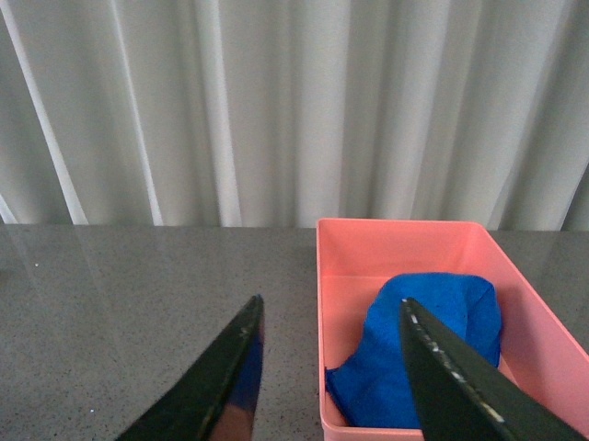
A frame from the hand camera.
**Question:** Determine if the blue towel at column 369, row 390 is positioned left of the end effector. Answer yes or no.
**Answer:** No.

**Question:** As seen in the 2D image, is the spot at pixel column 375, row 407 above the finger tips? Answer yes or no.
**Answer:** No.

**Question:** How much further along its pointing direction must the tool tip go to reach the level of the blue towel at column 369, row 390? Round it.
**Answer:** ~17 cm.

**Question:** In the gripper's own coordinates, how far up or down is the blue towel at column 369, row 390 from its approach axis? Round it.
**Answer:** 27 cm down.

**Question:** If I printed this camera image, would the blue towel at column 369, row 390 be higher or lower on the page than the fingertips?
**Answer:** Lower.

